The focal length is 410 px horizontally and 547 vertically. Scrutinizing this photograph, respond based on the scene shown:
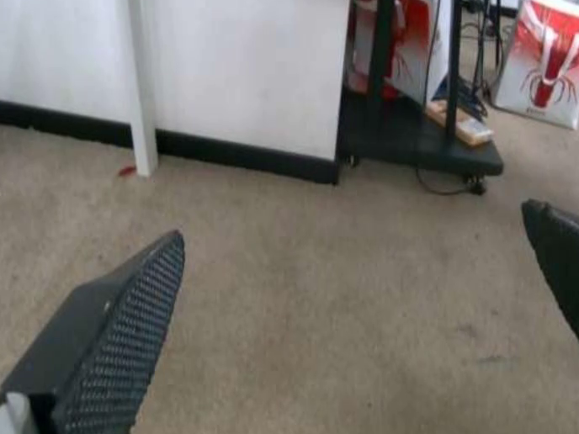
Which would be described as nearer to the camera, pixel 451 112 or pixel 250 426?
pixel 250 426

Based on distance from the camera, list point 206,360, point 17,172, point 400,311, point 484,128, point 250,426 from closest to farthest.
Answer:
point 250,426
point 206,360
point 400,311
point 17,172
point 484,128

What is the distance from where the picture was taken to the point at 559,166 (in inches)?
45.41

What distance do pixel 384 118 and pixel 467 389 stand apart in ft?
2.00

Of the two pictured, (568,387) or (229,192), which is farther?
(229,192)

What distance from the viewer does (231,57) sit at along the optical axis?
0.89 meters

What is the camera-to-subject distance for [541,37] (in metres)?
1.28

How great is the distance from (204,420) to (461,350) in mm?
410

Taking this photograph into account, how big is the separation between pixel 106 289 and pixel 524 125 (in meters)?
1.53

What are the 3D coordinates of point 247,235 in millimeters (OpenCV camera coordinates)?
(-80, 29, 823)

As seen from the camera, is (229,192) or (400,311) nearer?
(400,311)

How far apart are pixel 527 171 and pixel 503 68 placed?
0.40 m

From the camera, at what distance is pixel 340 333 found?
67.0 cm

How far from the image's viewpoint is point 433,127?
41.84 inches

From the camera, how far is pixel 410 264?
796mm

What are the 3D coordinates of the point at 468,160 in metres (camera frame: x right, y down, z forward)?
(0.440, -0.103, 0.964)

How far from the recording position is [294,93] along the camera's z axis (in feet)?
2.96

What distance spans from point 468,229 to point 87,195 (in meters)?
0.82

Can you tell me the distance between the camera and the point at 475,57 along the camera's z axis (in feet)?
5.92

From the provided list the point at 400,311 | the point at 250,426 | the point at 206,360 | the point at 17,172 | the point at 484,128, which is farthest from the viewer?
the point at 484,128

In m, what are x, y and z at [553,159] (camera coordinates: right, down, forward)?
(0.811, -0.131, 1.186)

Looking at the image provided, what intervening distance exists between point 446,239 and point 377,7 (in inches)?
16.74

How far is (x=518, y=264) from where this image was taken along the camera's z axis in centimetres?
82.6
